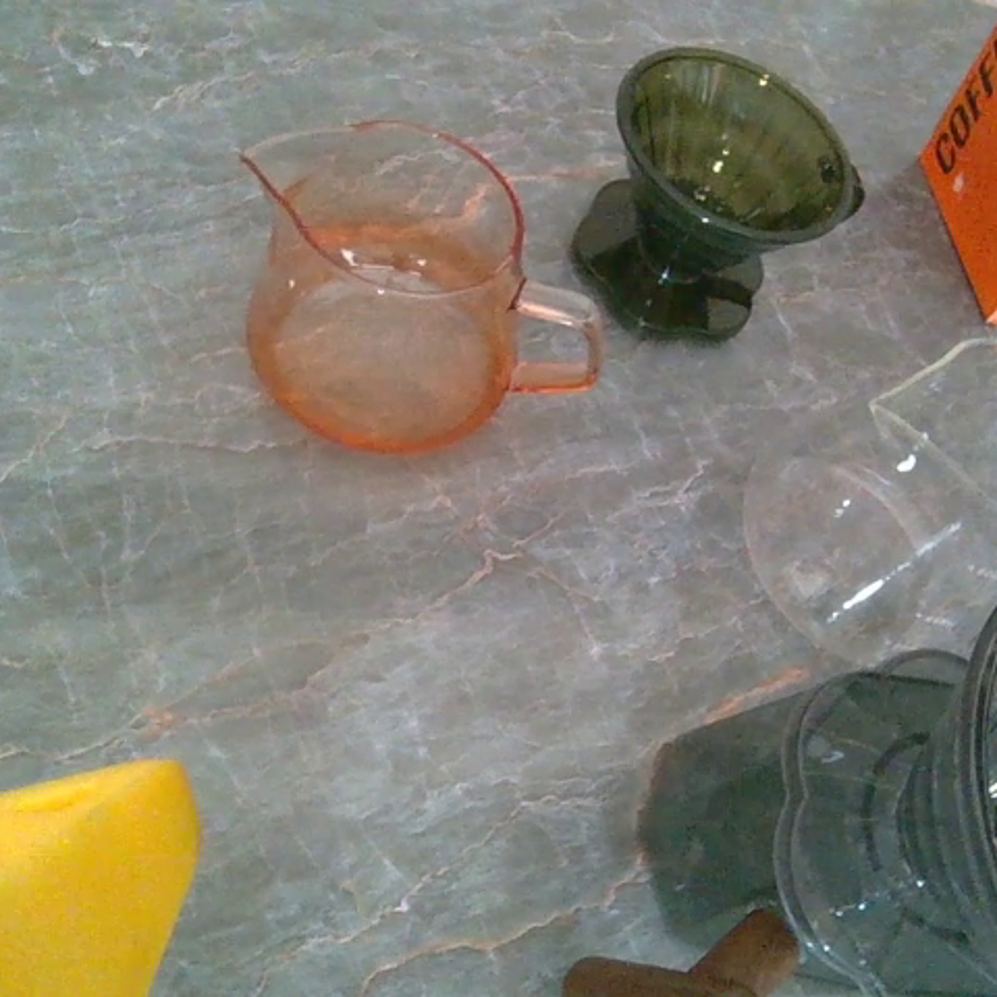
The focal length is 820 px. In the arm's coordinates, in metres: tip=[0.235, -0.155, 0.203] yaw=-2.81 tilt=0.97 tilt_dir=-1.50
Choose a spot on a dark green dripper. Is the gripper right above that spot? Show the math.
Dark green dripper: pixel (730, 175)
Going straight down, the gripper lands at: (390, 874)
Gap right in the picture ≈ 0.118 m
Gap up in the picture ≈ 0.293 m
Picture right, in the arm's axes = (cos(yaw), sin(yaw)) = (cos(-2.81), sin(-2.81)) = (-0.946, -0.326)
Picture up, in the arm's axes = (-sin(yaw), cos(yaw)) = (0.326, -0.946)
Move = gap right * picture right + gap up * picture up = 0.118 * (-0.946, -0.326) + 0.293 * (0.326, -0.946) = (-0.016, -0.316) m
New position = tip + move = (0.235, -0.155) + (-0.016, -0.316) = (0.219, -0.471) m
Length of the move = sqrt((-0.016)^2 + (-0.316)^2) = 0.316 m
Lined up (within 0.02 m)? 0.316 >= 0.02, so no
